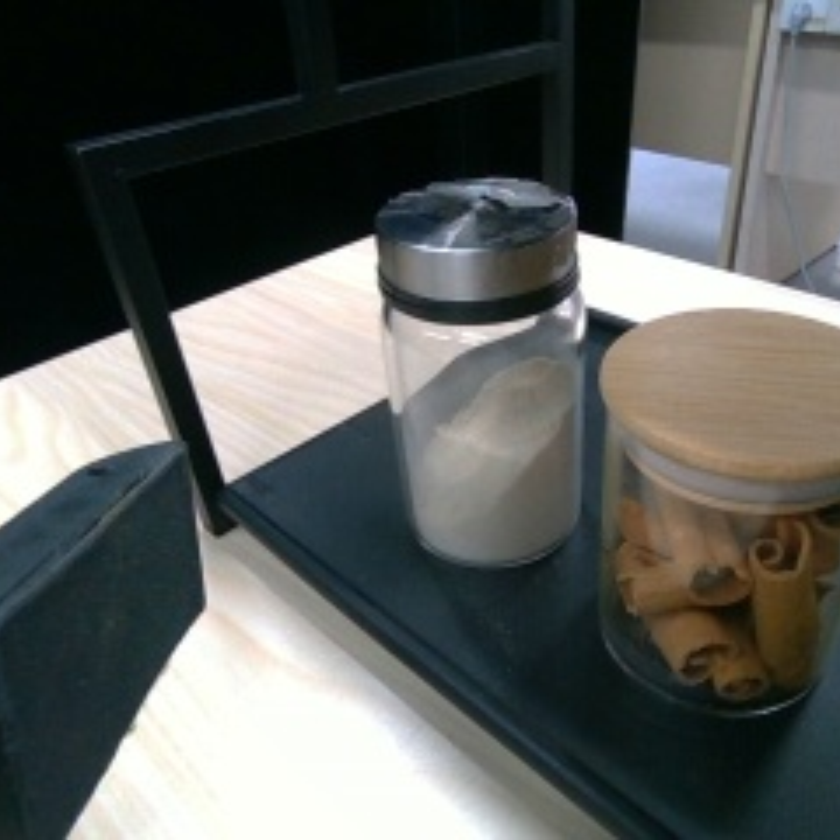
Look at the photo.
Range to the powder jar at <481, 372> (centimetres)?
About 19.0cm from the camera.
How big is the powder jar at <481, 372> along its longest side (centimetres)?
Best guess, 11.1cm.
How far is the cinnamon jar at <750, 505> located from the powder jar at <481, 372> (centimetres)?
Somewhere around 7.3cm.
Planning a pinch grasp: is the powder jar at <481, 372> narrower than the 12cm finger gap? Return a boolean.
true
